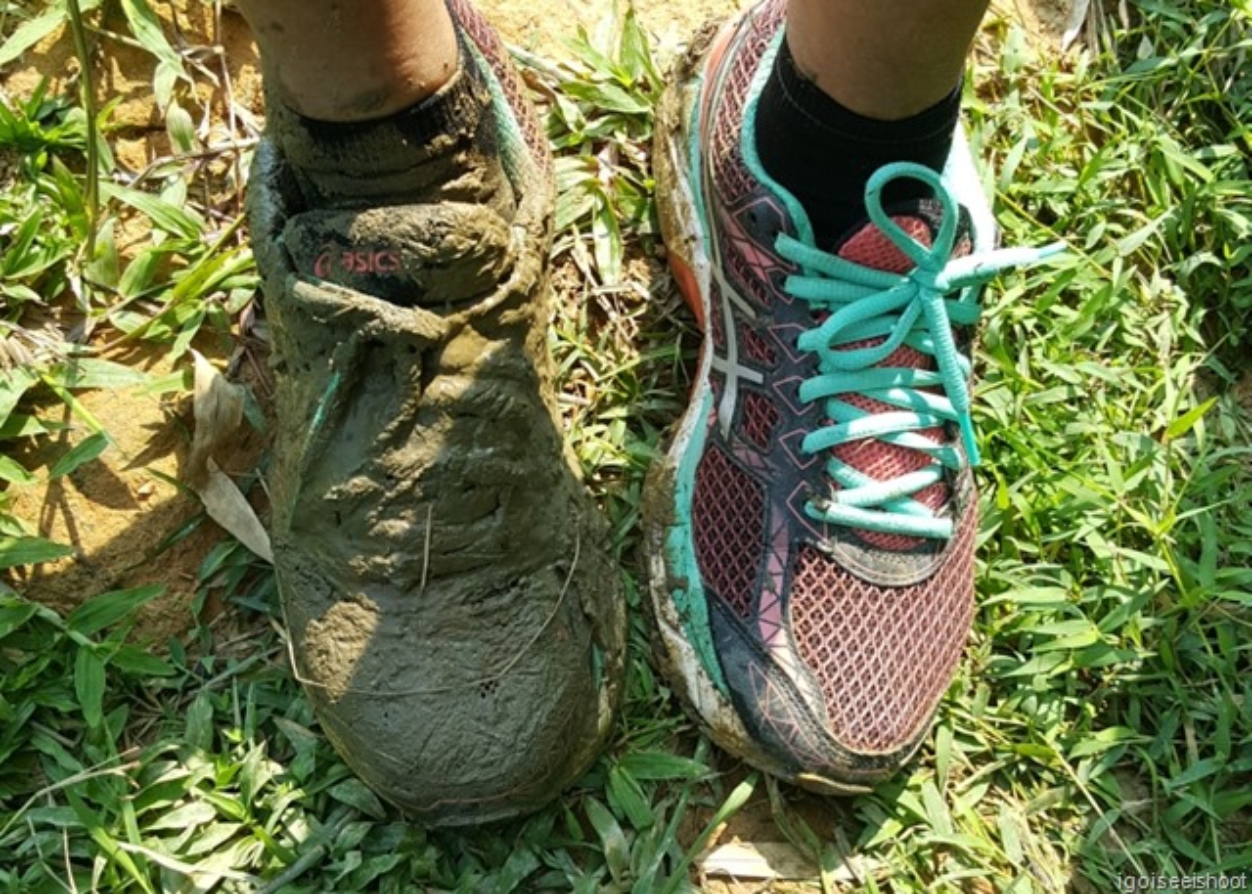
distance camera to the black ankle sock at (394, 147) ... 21.5 inches
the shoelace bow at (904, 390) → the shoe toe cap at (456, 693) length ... 6.9 inches
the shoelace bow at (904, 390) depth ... 24.7 inches
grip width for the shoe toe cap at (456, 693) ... 3.7 inches
